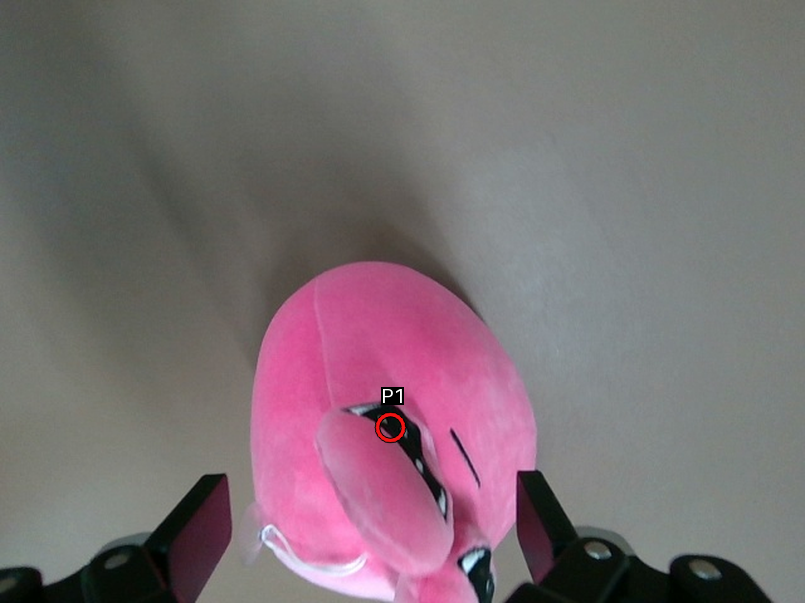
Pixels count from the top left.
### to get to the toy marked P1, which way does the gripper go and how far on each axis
Right 0.6 cm, up 1.5 cm, forward 0.9 cm.

